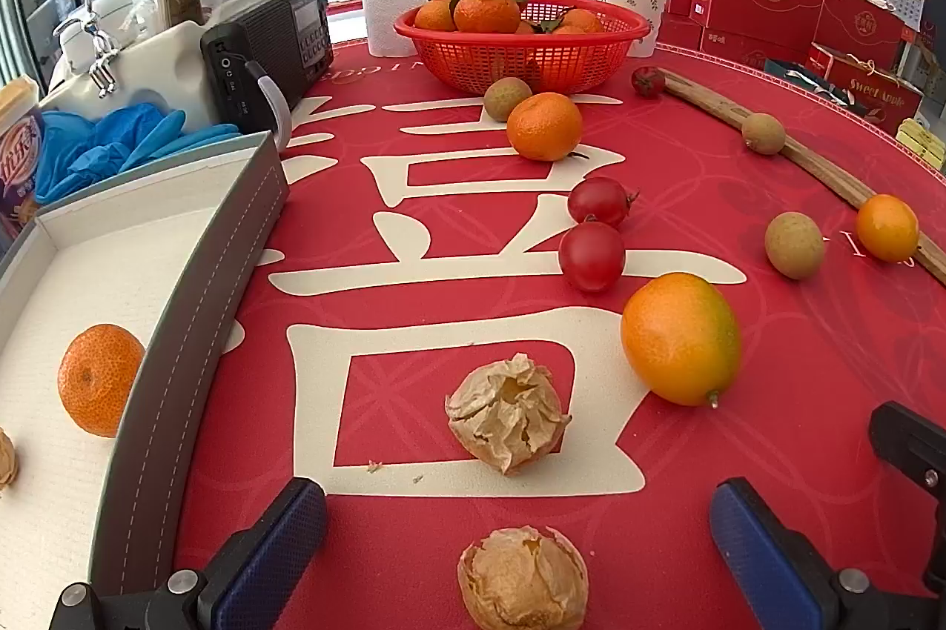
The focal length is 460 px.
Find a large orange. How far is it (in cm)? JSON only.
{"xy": [682, 341], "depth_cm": 11.1}
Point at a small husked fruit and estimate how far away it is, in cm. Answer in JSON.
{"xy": [793, 241], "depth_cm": 14.9}
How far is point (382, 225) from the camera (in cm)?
18.0
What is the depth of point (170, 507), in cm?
9.8
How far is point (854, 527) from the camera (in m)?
0.104
